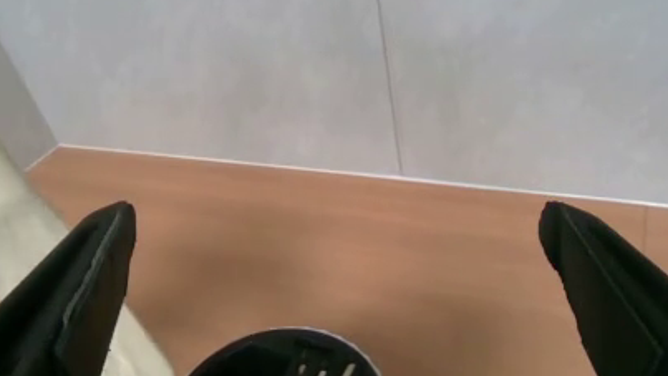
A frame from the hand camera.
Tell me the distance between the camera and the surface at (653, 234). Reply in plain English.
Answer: The range from the camera to the surface at (653, 234) is 26.6in.
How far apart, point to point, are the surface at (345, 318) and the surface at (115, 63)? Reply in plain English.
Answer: A string stretched from the surface at (345, 318) to the surface at (115, 63) would measure 25.0in.
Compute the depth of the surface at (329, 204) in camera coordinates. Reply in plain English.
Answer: Relative to the camera, the surface at (329, 204) sits at a depth of 32.9in.
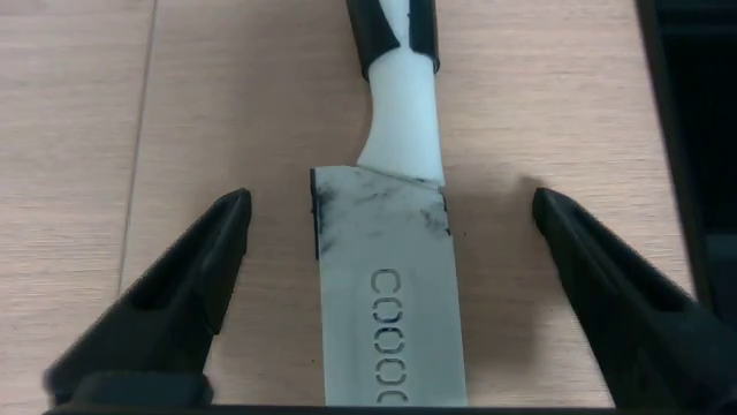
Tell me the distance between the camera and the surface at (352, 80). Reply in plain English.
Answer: The range from the camera to the surface at (352, 80) is 6.0in.
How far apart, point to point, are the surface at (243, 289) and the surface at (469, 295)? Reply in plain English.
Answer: A string stretched from the surface at (243, 289) to the surface at (469, 295) would measure 3.3in.
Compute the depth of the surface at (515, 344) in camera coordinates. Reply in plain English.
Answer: Relative to the camera, the surface at (515, 344) sits at a depth of 5.2in.
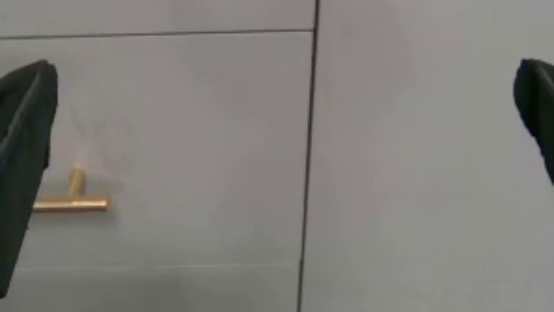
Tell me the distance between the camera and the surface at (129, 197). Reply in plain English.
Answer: The range from the camera to the surface at (129, 197) is 18.2in.
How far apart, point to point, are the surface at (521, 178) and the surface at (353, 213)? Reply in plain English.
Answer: A string stretched from the surface at (521, 178) to the surface at (353, 213) would measure 5.2in.
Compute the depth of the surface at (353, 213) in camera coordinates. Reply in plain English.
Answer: Relative to the camera, the surface at (353, 213) sits at a depth of 19.9in.
